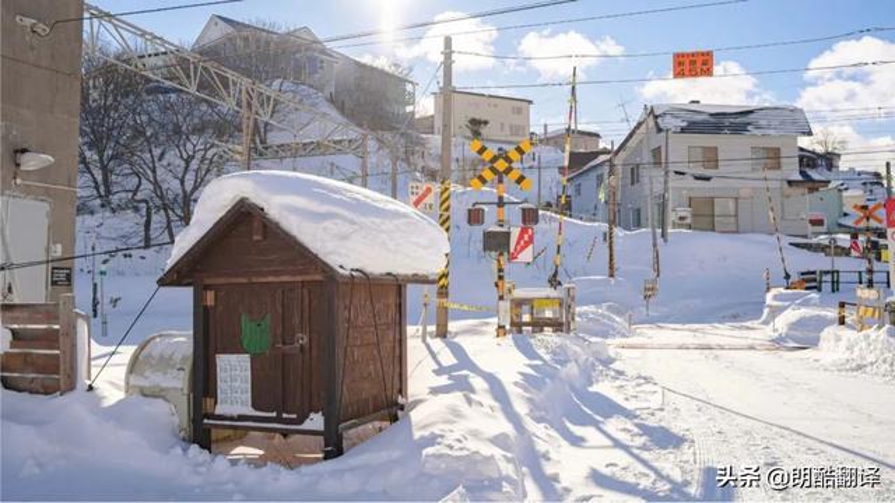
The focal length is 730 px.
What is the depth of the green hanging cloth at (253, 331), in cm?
690.2
